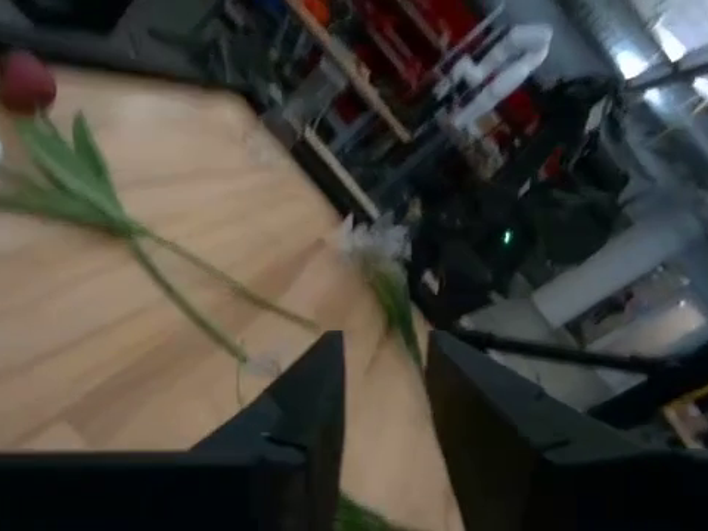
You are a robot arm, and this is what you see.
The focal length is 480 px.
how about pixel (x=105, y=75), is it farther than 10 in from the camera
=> yes
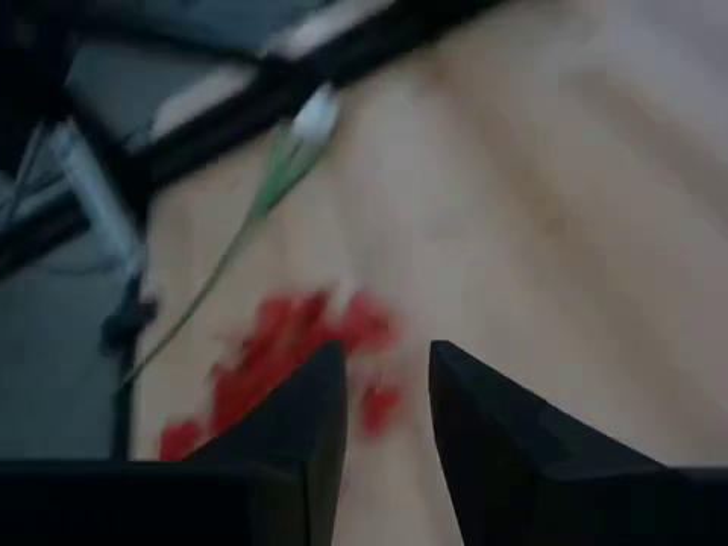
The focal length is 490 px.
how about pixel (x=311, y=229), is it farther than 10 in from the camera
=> yes
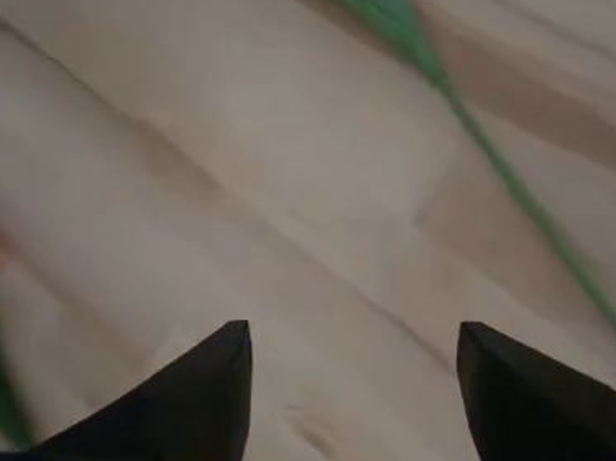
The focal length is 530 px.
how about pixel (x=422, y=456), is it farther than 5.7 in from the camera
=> yes
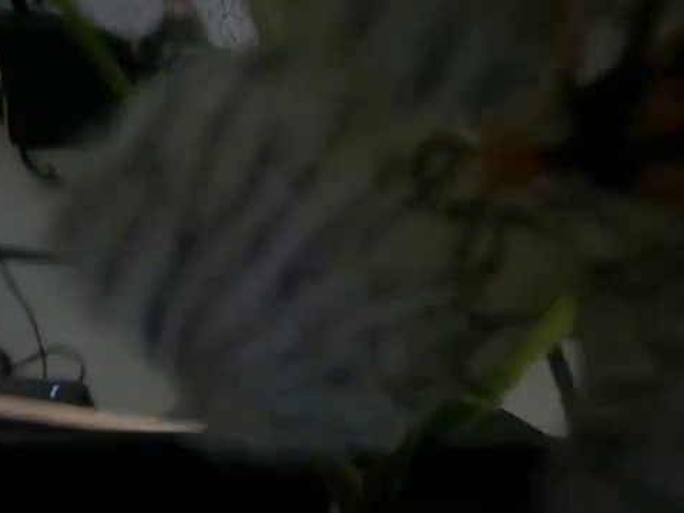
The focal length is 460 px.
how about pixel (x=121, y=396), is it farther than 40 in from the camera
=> yes
